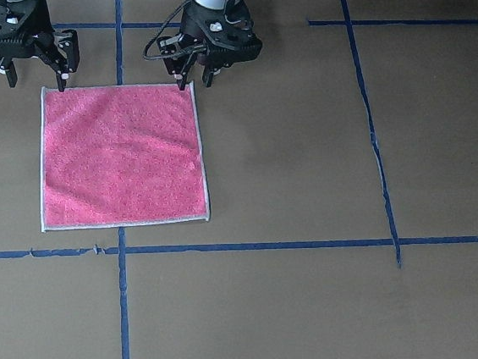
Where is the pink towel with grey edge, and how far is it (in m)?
(113, 155), 0.888 m
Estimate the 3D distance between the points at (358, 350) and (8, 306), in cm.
47.6
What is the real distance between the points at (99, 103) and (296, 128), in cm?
31.5
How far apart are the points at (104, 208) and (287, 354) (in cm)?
32.5
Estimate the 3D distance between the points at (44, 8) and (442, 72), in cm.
66.3
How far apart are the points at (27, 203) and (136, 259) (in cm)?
18.2
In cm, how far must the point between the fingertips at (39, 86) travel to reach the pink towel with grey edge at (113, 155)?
15.8
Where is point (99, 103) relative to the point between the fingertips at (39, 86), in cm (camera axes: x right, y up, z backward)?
9.1, -2.3, -2.0
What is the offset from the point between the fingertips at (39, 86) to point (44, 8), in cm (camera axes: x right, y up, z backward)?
3.3, 8.3, 12.7
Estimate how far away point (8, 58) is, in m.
0.840
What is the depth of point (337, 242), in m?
0.850
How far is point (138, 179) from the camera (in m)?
0.877
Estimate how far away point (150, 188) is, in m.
0.870
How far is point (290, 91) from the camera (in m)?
0.962
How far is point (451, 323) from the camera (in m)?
0.810
